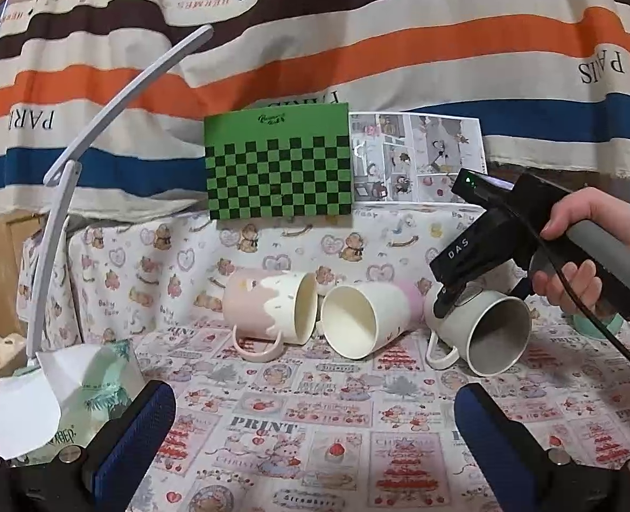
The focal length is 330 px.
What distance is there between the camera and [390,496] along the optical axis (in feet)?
0.520

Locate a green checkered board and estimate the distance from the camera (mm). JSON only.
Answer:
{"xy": [279, 160], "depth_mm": 367}

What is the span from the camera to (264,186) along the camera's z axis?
377 millimetres

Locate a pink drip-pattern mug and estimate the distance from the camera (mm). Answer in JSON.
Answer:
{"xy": [271, 313], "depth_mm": 337}

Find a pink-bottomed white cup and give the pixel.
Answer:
[365, 319]

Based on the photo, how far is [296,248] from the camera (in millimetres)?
410

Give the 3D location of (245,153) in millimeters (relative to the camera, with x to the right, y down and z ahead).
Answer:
(-80, -120, 368)

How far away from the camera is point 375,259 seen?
16.08 inches

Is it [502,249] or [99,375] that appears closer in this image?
[99,375]

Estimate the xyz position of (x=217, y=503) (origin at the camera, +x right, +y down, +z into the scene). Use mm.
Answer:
(-59, 147, 152)

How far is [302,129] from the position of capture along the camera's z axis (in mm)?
355

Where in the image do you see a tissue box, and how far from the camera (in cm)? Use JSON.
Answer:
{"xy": [99, 386], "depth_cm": 18.6}

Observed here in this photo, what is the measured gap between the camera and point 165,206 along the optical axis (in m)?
0.446

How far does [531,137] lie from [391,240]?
0.295 metres

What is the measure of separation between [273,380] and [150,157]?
1.154 feet

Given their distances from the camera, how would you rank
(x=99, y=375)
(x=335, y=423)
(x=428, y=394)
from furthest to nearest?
1. (x=428, y=394)
2. (x=335, y=423)
3. (x=99, y=375)

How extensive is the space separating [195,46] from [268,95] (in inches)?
7.05

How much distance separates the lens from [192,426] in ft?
0.736

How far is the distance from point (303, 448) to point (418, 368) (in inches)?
5.99

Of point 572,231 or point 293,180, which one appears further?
point 293,180

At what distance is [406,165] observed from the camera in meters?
0.479
